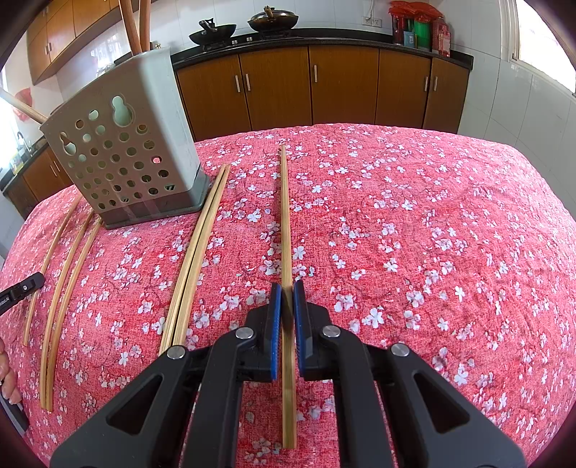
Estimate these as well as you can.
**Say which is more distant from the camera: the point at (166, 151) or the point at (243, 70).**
the point at (243, 70)

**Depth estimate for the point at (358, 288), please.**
about 126 mm

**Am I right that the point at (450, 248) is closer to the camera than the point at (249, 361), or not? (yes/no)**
no

